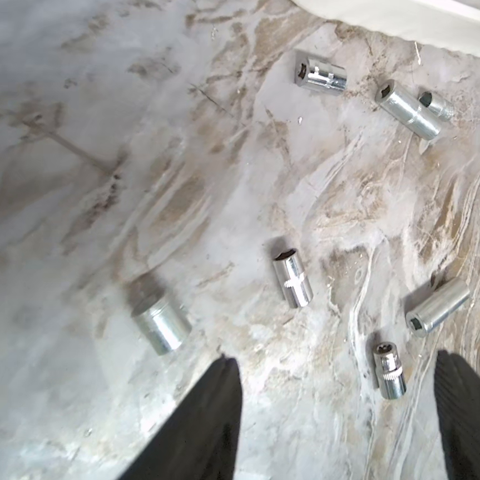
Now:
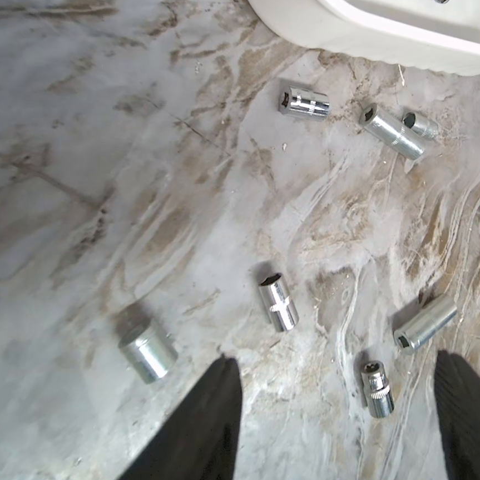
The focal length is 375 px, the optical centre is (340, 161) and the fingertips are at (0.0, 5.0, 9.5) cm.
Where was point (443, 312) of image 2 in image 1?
[455, 296]
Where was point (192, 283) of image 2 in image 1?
[206, 255]
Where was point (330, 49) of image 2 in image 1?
[348, 22]
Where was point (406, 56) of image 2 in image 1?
[426, 32]
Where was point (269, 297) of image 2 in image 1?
[283, 273]
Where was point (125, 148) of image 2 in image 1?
[139, 113]
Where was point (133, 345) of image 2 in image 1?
[146, 315]
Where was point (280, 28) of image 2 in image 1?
out of view
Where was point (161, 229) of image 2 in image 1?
[175, 198]
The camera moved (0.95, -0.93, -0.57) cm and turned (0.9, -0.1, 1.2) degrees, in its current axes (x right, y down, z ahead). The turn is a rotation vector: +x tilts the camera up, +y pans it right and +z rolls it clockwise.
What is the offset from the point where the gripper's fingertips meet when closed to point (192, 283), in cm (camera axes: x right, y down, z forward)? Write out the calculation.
Same point in image 1: (206, 255)
Lens distortion: small, but non-square pixels can throw off triangulation
Depth by eye ~ 17.4 cm
Right of the camera ~ -6.8 cm
Down from the camera ~ 5.3 cm
Offset = (right, down, depth) - fingertips = (-6.8, 5.3, 17.4) - (0.0, 5.0, 9.5) = (-6.8, 0.3, 7.9) cm
Between the fingers? no
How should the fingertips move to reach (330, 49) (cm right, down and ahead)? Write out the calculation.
Same point in image 1: (348, 22)
Lens distortion: small
With the camera's turn undone = (348, 22) rotated by (-0.9, 0.1, -1.2) degrees = (346, 29)
Disparity in y = 29 - 49 = -20 px
Pixels from centre = 29 - 161 = -132 px
Depth = (focal length * move down - pixels from centre * move ahead) / disparity = (375 * (-0.93) - (-132) * (-0.57)) / (-20) = (-348.75 - 75.24) / (-20) = -423.99 / (-20) = 21.2 cm
Right of the camera ~ -0.6 cm
Down from the camera ~ -5.9 cm
Offset = (right, down, depth) - fingertips = (-0.6, -5.9, 21.2) - (0.0, 5.0, 9.5) = (-0.6, -10.9, 11.7) cm
Between the fingers? no
